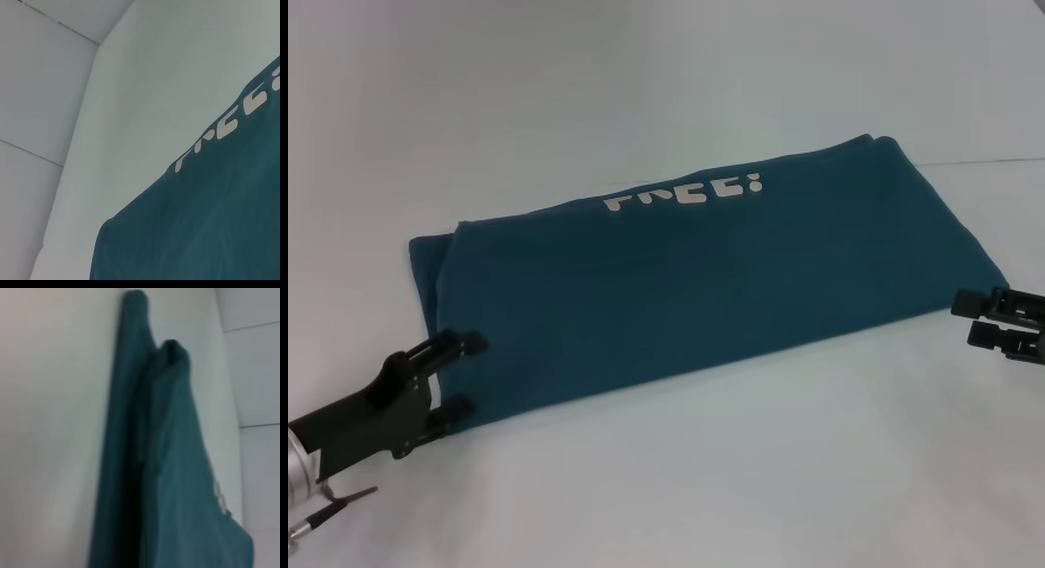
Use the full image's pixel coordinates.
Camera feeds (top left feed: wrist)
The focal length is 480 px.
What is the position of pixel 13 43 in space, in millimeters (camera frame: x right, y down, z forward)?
(-313, -237, 1197)

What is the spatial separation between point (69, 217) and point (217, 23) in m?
0.459

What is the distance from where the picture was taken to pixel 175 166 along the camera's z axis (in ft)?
1.934

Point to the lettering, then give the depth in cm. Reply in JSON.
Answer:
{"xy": [233, 112], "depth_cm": 51.9}

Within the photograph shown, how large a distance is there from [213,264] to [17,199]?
693 millimetres

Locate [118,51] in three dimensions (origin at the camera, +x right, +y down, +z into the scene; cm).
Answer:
(-5.0, -20.7, 111.9)

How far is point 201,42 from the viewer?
0.688m

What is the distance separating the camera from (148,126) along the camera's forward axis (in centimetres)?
74.1

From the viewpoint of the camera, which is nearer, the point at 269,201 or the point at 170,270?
the point at 269,201

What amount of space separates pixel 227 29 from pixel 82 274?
0.412 meters

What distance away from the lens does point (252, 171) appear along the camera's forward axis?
0.441m

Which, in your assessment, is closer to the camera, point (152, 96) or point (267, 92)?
point (267, 92)

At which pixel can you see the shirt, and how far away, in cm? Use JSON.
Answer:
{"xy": [273, 205], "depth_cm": 39.7}

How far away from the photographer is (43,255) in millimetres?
967

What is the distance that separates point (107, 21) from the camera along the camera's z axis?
1260 mm

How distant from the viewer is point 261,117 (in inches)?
18.38

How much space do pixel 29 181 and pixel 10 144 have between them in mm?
94

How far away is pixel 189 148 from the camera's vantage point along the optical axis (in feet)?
1.898

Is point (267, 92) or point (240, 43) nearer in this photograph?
point (267, 92)
